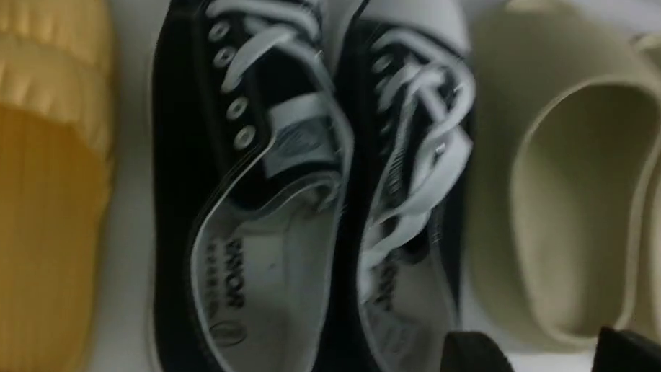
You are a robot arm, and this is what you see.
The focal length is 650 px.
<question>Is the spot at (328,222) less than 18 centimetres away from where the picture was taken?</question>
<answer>no</answer>
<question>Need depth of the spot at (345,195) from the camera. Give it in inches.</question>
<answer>Roughly 11.2 inches.</answer>
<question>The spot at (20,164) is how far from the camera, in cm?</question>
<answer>I'd say 29.8 centimetres.</answer>
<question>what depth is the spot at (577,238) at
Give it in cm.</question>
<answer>Approximately 40.5 centimetres.</answer>
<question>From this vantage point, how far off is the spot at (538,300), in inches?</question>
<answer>Estimated at 14.0 inches.</answer>
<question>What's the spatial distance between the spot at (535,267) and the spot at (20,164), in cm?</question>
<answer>Just about 27.9 centimetres.</answer>
